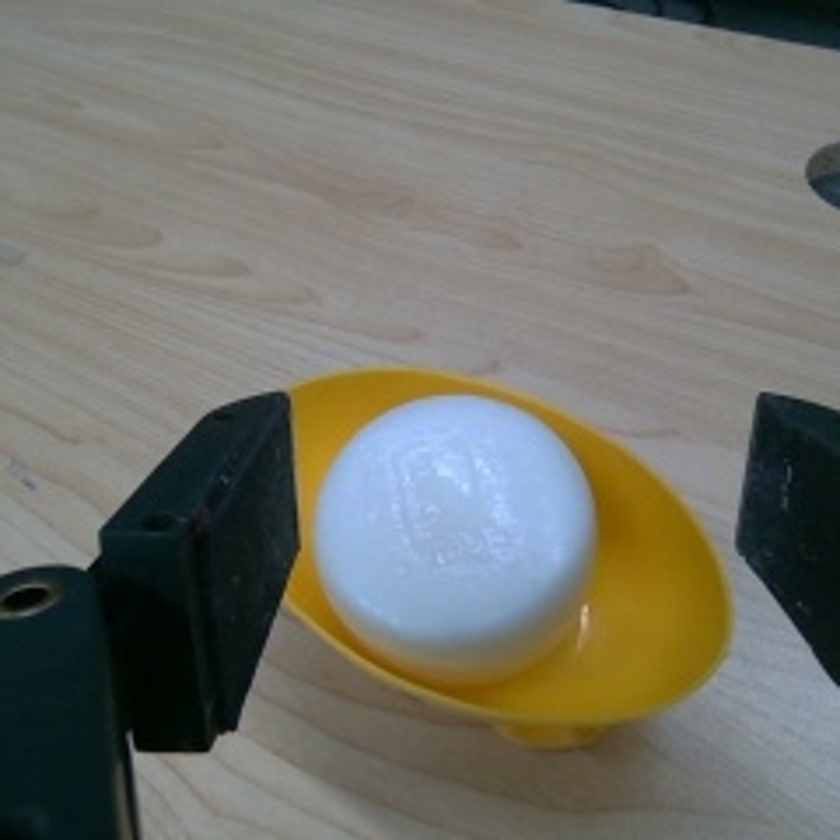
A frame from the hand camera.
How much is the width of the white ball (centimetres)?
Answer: 6.1 cm
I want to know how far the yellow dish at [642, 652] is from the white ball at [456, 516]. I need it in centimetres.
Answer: 5.2 cm
